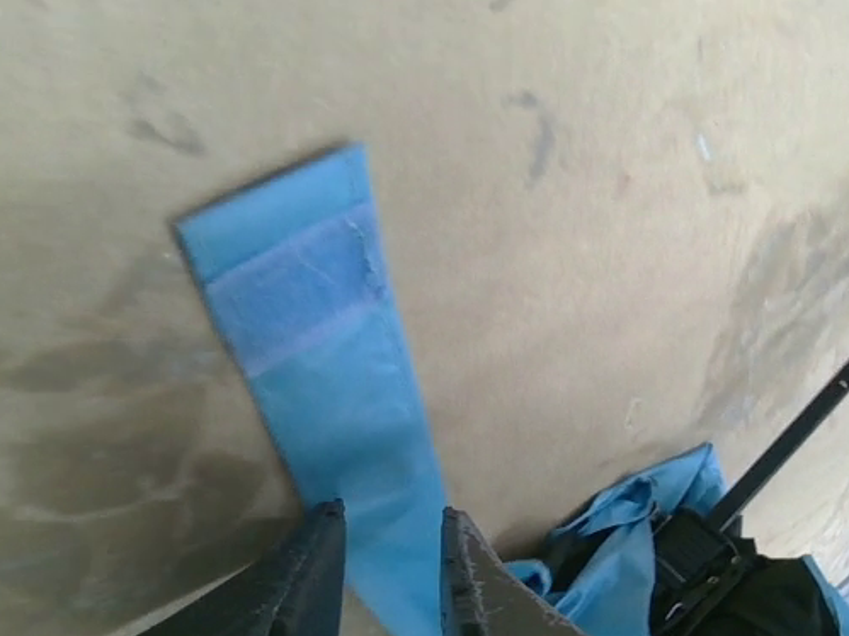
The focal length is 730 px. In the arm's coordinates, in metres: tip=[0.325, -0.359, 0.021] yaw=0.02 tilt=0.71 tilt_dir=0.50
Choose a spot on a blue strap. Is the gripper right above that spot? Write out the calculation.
Blue strap: at (283, 244)
Spot straight below the gripper: (374, 502)
Error right in the picture: about -0.017 m
Error up in the picture: about 0.059 m
Picture right, in the arm's axes = (cos(yaw), sin(yaw)) = (cos(0.02), sin(0.02)) = (1.000, 0.020)
Picture up, in the arm's axes = (-sin(yaw), cos(yaw)) = (-0.020, 1.000)
Move = error right * picture right + error up * picture up = -0.017 * (1.000, 0.020) + 0.059 * (-0.020, 1.000) = (-0.018, 0.059) m
New position = tip + move = (0.325, -0.359) + (-0.018, 0.059) = (0.307, -0.300) m
Distance to move = sqrt((-0.018)^2 + 0.059^2) = 0.062 m
Lined up (within 0.02 m)? 0.062 >= 0.02, so no
